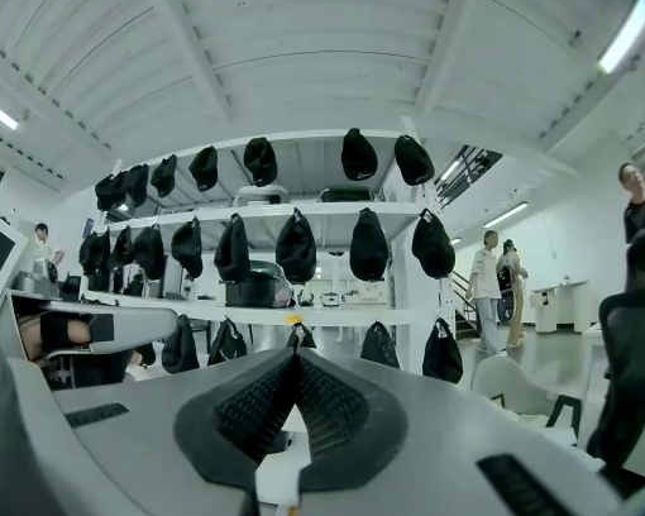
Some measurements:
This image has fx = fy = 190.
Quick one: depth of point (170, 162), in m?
0.750 m
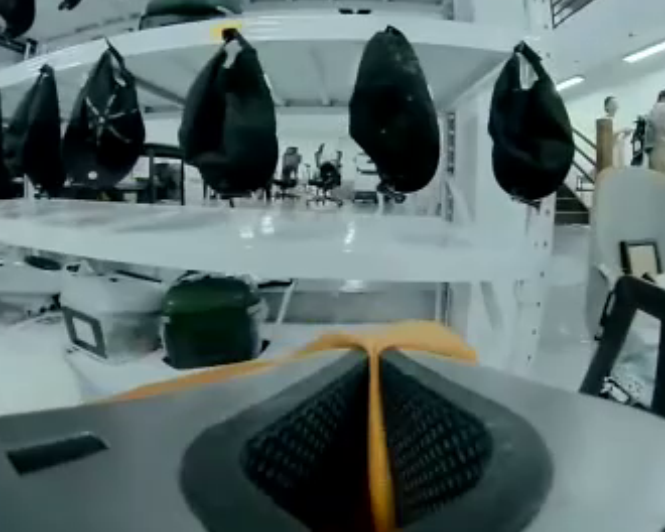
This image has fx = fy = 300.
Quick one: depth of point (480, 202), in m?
0.872 m
